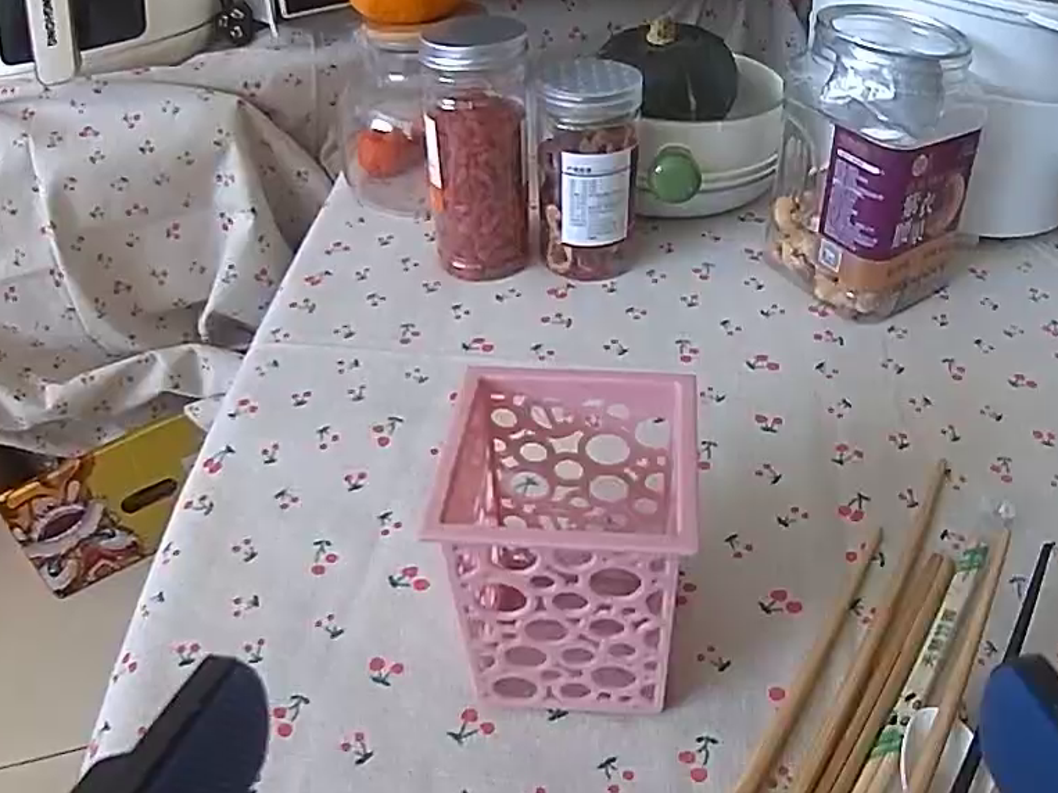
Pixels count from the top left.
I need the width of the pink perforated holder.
The pink perforated holder has a width of 7.4 centimeters.

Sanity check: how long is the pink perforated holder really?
Tip to tip, the pink perforated holder measures about 11.7 centimeters.

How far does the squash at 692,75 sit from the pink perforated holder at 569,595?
A string stretched from the pink perforated holder at 569,595 to the squash at 692,75 would measure 38.3 centimeters.

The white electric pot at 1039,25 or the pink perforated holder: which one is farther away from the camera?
Between the white electric pot at 1039,25 and the pink perforated holder, the more distant from the lens is the white electric pot.

